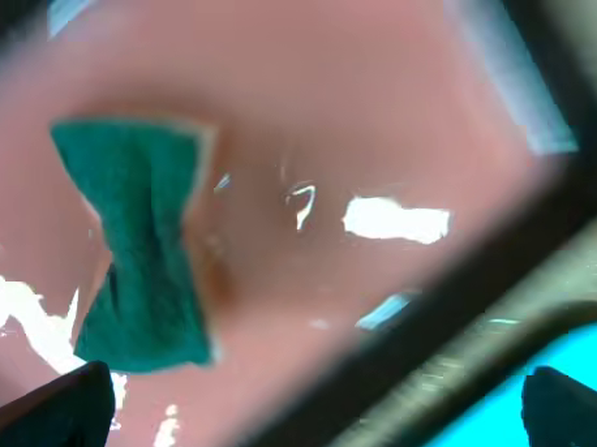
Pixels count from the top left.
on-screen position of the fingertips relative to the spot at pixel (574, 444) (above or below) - above
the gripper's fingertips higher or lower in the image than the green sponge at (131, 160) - lower
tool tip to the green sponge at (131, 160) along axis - 2.5 in
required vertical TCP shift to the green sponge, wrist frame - 1.3 in up
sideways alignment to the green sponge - 2.4 in left
